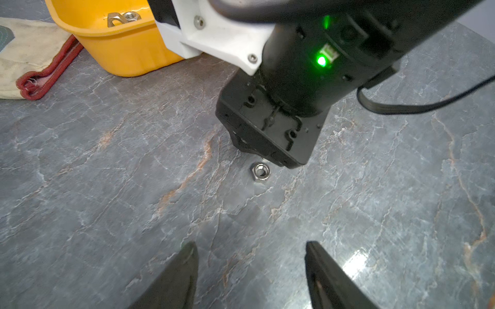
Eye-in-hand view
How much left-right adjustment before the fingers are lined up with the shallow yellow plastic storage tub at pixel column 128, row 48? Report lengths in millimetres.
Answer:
left 137
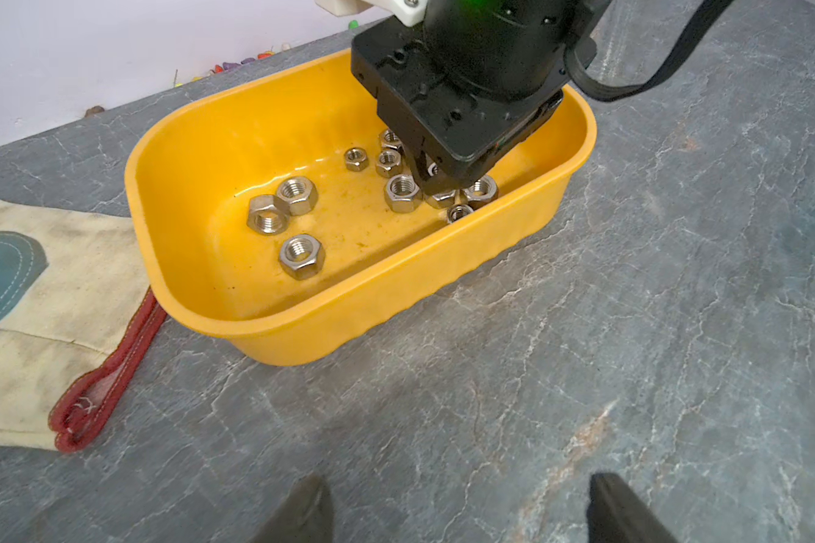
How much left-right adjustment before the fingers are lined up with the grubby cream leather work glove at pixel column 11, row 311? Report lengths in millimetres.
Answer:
left 252
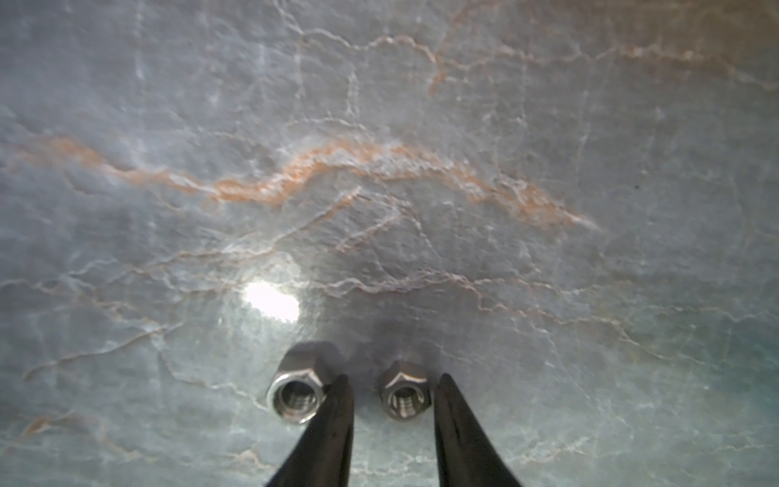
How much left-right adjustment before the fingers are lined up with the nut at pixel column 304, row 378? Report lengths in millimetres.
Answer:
left 29
